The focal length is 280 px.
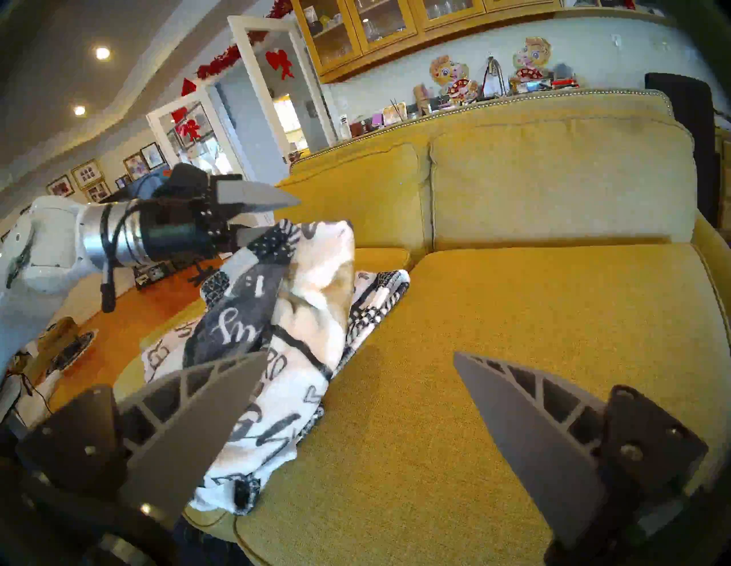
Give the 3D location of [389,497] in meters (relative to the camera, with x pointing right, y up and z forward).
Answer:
(0.027, -0.207, 0.240)

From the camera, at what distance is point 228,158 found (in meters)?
3.286

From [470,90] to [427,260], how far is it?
1.901 metres

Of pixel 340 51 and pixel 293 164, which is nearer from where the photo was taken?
pixel 293 164

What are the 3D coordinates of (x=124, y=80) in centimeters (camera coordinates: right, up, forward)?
(-292.6, 247.8, 262.5)

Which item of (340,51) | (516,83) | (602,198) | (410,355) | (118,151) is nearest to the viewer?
(410,355)

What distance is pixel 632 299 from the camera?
1.049 ft

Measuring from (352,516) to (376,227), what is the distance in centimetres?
69.5

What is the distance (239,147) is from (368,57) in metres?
2.218

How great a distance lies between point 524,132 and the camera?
574 millimetres

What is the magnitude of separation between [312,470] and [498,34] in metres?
2.444

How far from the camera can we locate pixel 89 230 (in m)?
0.237

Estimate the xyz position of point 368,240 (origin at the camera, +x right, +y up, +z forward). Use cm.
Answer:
(2.4, 11.9, 83.6)

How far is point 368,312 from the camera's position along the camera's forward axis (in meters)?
0.482

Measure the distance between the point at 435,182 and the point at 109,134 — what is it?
5.268 metres

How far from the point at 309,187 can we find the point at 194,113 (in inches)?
126.37

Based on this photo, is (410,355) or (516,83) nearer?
(410,355)

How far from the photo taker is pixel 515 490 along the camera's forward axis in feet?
0.678

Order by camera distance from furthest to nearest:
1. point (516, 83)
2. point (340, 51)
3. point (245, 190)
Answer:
point (340, 51), point (516, 83), point (245, 190)

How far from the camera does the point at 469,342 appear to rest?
0.364 m

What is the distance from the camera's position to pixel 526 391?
0.226ft

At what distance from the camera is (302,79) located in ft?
7.170

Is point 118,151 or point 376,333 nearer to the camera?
point 376,333
